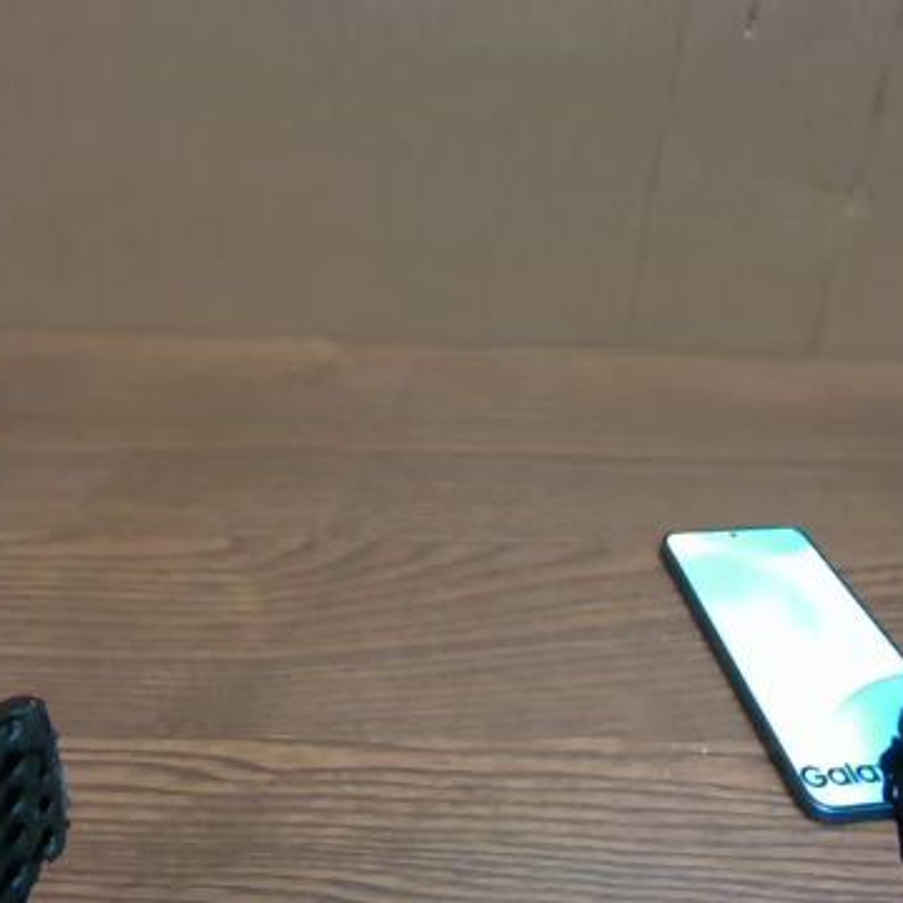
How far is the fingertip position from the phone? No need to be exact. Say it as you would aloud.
twenty-eight centimetres

